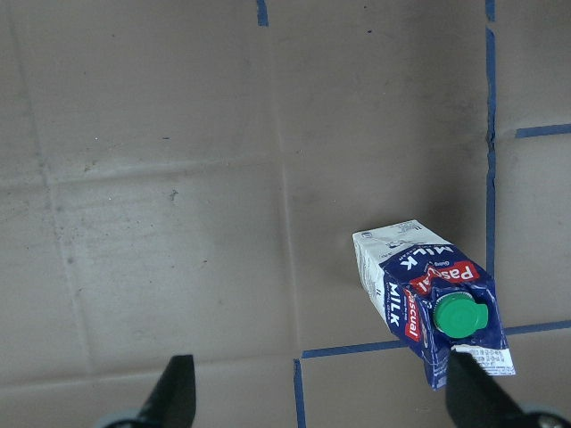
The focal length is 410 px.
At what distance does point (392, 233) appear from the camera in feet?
1.465

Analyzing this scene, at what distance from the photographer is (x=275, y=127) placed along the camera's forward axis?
1.457 ft

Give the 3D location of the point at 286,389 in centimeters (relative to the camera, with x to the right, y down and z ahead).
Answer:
(-0.1, 21.4, 50.7)

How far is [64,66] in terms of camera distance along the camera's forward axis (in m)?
0.422

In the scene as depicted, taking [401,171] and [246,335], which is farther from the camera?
[246,335]

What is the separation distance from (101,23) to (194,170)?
0.564 ft

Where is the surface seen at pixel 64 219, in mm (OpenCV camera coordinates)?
(-244, 6, 454)

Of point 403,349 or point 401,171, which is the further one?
point 403,349

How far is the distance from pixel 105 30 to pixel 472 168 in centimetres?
41.5

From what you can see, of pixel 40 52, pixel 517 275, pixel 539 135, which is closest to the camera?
pixel 40 52

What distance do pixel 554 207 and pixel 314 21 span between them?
342mm

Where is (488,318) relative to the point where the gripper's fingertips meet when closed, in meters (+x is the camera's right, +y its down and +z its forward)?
(0.132, 0.017, 0.136)

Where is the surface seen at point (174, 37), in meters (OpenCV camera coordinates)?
(-0.115, -0.179, 0.422)

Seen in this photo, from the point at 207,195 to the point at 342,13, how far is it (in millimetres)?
236

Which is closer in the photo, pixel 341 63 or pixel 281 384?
pixel 341 63

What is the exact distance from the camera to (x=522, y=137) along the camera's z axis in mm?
459

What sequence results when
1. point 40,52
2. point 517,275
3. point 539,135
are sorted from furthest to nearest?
point 517,275, point 539,135, point 40,52

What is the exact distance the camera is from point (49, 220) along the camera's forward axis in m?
0.453

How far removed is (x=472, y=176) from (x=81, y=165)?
1.403 ft

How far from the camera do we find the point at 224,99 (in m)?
0.436

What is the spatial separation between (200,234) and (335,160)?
17.2cm

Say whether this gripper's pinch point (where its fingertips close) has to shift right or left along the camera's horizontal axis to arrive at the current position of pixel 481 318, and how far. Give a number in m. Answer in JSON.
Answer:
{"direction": "right", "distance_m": 0.125}

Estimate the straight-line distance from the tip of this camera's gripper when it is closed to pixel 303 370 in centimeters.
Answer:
36.7

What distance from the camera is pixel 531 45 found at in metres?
0.440

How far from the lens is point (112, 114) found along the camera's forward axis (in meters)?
0.434

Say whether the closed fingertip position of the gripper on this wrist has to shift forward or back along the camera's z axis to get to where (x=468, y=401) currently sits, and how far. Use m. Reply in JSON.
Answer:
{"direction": "back", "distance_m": 0.033}

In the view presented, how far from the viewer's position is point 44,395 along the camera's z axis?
1.622 feet
